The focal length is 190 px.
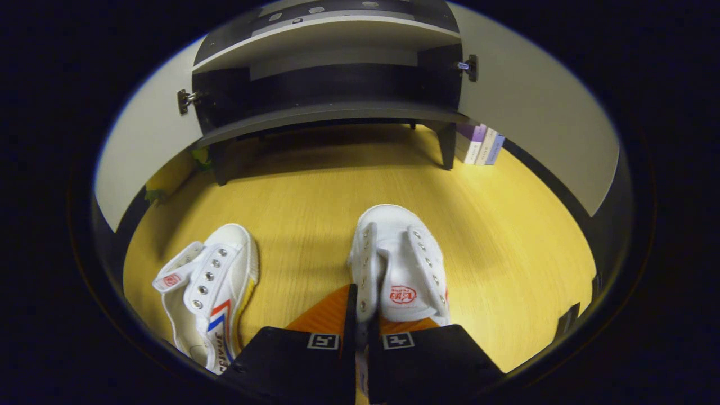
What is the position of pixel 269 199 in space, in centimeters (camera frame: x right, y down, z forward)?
(-14.7, -1.5, 26.2)

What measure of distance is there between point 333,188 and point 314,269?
0.147 meters

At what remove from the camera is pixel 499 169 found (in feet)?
1.080

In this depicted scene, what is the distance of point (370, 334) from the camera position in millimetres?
73

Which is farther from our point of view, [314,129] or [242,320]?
[314,129]

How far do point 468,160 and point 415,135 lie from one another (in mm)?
178

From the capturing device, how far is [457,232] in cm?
20.8

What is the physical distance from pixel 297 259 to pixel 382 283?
0.368 ft

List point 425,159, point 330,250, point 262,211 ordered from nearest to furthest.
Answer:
point 330,250, point 262,211, point 425,159

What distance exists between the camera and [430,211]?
0.775 feet

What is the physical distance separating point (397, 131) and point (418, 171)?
22.5 centimetres

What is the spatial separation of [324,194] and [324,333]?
22.2 centimetres

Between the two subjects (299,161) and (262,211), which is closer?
(262,211)

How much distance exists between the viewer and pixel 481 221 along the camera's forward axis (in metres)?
0.218

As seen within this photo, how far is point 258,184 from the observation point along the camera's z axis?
11.57 inches

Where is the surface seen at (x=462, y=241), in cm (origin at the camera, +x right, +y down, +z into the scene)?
(12.7, 4.8, 19.7)

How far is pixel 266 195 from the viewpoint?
26.9cm

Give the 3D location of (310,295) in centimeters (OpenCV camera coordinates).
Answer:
(-5.1, 10.0, 15.6)

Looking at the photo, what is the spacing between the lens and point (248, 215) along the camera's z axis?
0.776 ft

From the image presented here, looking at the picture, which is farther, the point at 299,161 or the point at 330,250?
the point at 299,161

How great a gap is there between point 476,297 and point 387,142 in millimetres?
393

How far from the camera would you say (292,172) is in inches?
12.43

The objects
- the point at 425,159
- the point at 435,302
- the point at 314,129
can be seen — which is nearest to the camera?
the point at 435,302
